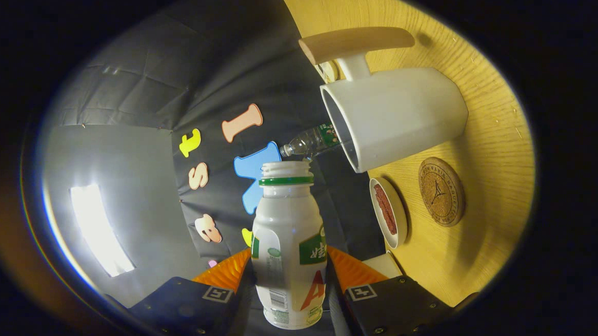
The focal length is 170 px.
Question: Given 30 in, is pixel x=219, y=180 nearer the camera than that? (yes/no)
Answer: No

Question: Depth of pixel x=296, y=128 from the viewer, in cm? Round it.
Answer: It's roughly 84 cm from the lens.

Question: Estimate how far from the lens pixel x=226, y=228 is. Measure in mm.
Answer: 922 mm from the camera.

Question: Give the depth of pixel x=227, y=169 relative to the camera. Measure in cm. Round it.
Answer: 95 cm.

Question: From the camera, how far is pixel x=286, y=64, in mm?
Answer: 802 mm.

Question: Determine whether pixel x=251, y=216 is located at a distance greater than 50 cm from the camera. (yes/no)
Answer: Yes

